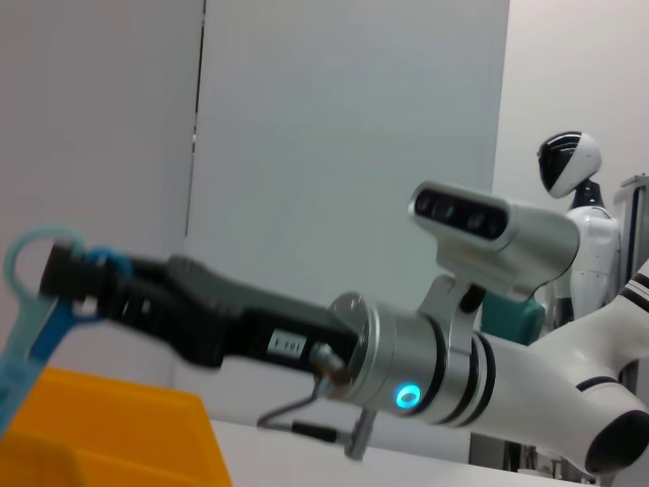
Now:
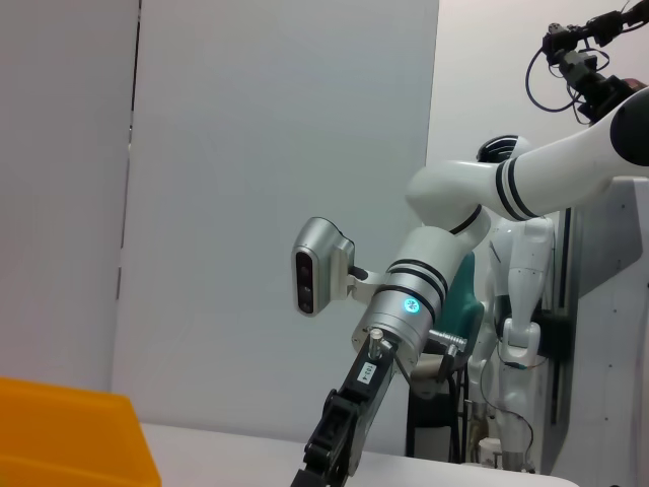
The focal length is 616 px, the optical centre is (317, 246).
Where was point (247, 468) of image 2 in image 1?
[310, 469]
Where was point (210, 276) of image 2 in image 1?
[271, 276]
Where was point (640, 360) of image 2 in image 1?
out of view
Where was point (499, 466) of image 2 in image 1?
[557, 474]
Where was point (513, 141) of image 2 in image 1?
[577, 138]
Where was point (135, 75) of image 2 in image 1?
[199, 76]
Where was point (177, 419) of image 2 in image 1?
[238, 417]
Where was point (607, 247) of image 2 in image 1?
out of view
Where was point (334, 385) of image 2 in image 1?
hidden
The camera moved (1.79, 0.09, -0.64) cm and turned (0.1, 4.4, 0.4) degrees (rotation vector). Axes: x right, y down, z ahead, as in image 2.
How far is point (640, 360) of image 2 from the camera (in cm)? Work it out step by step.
Match in image 1: out of view, so can't triangulate
Depth ~ 183.6 cm
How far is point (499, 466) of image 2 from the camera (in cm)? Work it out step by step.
Match in image 1: (557, 474)
Lens distortion: small
With the camera's turn undone = (557, 474) rotated by (-0.1, -4.4, -0.4) degrees = (506, 468)
Parallax in x = 506 - 499 = 7 px, too small to triangulate
Depth ~ 194.3 cm
